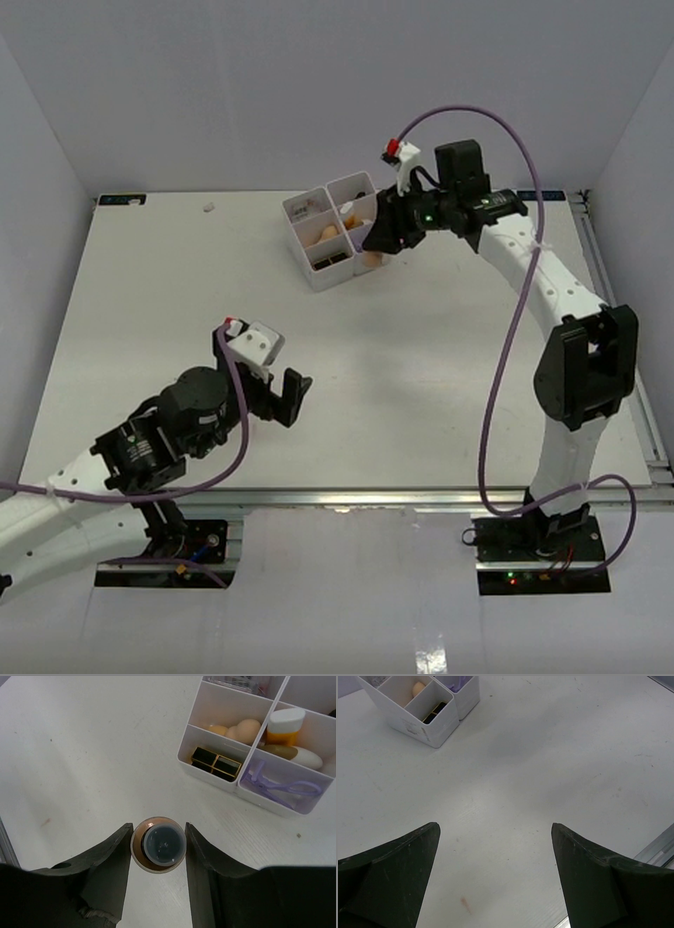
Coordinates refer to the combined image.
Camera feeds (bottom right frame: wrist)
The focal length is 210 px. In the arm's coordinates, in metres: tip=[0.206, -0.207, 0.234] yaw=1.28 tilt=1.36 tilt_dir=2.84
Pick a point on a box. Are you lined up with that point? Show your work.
Box: at (406, 726)
Spot straight below the gripper: (496, 873)
Offset right in the picture: about -0.191 m
Offset up in the picture: about 0.283 m
Picture right, in the arm's axes = (cos(yaw), sin(yaw)) = (cos(1.28), sin(1.28)) = (0.287, 0.958)
Picture up, in the arm's axes = (-sin(yaw), cos(yaw)) = (-0.958, 0.287)
Move = offset right * picture right + offset up * picture up = -0.191 * (0.287, 0.958) + 0.283 * (-0.958, 0.287) = (-0.326, -0.102) m
Goal = tip + move = (0.206, -0.207) + (-0.326, -0.102) = (-0.120, -0.309) m
Distance to move = sqrt((-0.326)^2 + (-0.102)^2) = 0.342 m
Lined up (within 0.02 m)? 0.342 >= 0.02, so no
